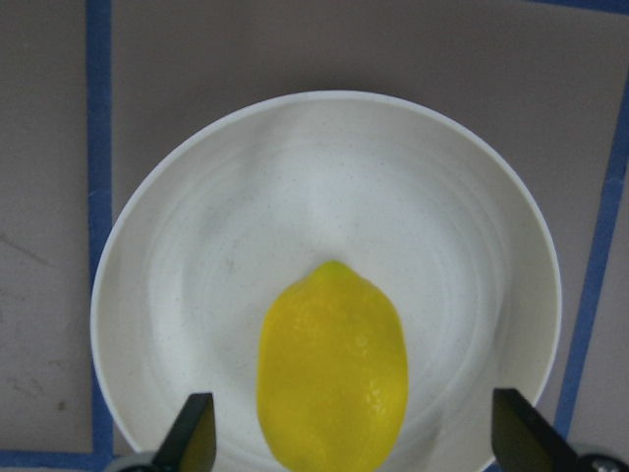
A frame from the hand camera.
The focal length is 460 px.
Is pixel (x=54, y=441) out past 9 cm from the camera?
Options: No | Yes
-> Yes
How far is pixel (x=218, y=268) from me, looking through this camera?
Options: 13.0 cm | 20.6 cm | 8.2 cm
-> 20.6 cm
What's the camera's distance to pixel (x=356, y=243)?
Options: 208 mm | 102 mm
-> 208 mm
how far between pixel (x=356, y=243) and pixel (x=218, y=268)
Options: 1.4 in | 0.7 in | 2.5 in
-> 2.5 in
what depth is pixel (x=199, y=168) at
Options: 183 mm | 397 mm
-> 183 mm
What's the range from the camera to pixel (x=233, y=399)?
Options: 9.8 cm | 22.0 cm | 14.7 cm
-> 22.0 cm
